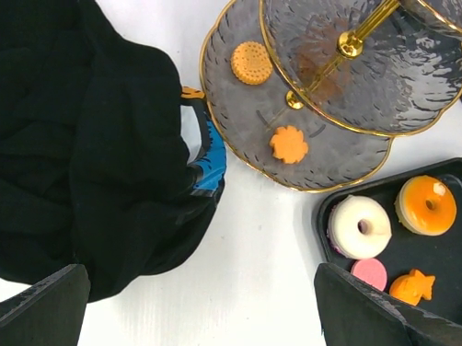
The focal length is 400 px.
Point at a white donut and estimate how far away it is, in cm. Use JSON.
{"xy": [358, 229], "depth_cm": 42.2}
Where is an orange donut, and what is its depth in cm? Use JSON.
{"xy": [425, 206], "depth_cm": 44.7}
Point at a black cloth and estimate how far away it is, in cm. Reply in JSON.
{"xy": [54, 177], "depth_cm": 33.6}
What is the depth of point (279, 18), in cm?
31.2
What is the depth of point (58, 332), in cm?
11.8
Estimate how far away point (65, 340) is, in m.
0.124
